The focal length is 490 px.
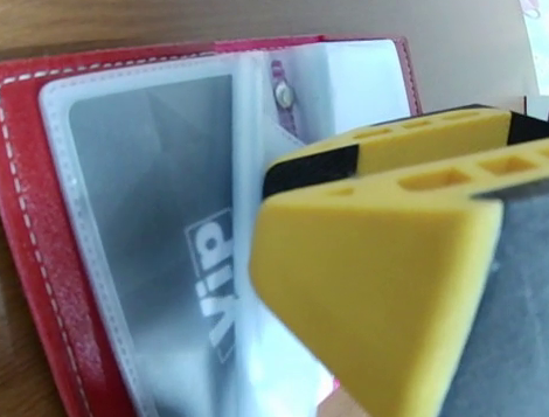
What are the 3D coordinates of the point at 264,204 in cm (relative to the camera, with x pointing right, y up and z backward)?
(-0.2, 0.1, -7.4)

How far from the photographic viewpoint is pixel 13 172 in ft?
0.233

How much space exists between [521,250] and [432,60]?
0.629 feet

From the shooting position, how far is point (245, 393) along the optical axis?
4.10 inches

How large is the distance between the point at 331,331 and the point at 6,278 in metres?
0.053

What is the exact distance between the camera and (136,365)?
3.43 inches

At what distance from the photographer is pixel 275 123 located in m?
0.118

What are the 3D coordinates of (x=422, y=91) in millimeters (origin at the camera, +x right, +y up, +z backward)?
(65, 51, -205)

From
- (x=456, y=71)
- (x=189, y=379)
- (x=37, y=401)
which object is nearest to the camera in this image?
(x=37, y=401)

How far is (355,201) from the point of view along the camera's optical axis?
0.207 feet

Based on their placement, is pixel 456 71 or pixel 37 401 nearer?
pixel 37 401

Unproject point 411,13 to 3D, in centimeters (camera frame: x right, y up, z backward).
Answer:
(6.3, 8.7, -20.2)

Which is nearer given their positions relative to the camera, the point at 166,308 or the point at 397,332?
the point at 397,332

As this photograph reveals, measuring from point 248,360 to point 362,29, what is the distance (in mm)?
121

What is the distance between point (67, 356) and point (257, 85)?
0.072 m

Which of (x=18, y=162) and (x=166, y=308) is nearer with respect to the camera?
(x=18, y=162)

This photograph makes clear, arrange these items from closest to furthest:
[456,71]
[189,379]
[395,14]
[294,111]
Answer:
[189,379], [294,111], [395,14], [456,71]

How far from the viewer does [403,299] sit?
0.056m

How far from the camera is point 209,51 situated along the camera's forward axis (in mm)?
107

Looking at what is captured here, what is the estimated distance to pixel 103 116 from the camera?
8.3 cm

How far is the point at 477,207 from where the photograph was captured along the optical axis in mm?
48

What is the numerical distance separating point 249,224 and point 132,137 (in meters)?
0.033

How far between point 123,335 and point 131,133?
37 millimetres
